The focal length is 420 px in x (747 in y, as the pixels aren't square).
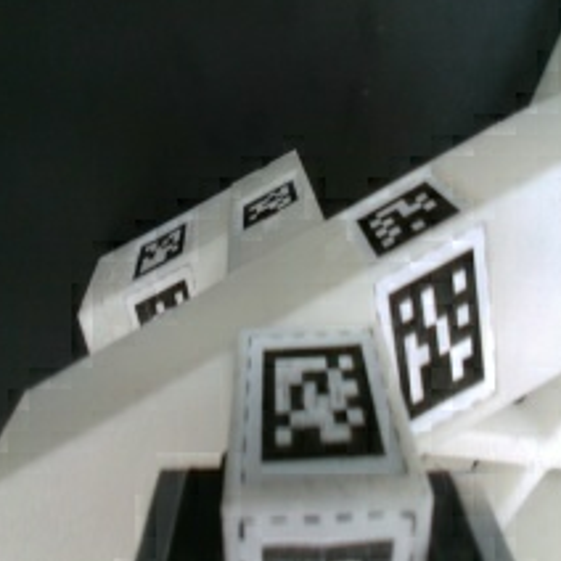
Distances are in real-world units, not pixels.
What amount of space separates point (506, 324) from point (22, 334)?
0.623 ft

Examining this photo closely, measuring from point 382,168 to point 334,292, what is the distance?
0.106 meters

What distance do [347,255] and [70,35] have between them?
131 mm

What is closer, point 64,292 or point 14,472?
point 14,472

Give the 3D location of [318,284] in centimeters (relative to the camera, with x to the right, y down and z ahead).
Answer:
(0.9, 0.1, 9.6)

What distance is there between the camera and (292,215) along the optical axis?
13.7cm

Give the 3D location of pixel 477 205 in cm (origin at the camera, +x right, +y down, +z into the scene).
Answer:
(4.4, -0.9, 9.3)

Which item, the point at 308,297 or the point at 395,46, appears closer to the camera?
the point at 308,297

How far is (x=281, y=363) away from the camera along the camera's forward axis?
0.078 metres

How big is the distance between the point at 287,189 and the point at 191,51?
5.6 cm

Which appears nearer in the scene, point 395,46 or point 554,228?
point 554,228

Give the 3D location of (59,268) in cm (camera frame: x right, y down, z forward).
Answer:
(-9.6, -0.3, 18.4)

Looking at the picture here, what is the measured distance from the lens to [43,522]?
98 millimetres

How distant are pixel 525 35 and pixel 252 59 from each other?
120 millimetres

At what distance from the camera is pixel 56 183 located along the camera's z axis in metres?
0.177

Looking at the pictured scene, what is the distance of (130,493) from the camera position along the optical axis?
0.097 metres

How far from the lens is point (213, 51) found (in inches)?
6.83

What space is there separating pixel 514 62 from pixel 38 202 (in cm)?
20.9

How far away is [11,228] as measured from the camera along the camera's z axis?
17.9 cm

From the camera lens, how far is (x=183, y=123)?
0.583 feet

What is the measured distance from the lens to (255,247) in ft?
0.432
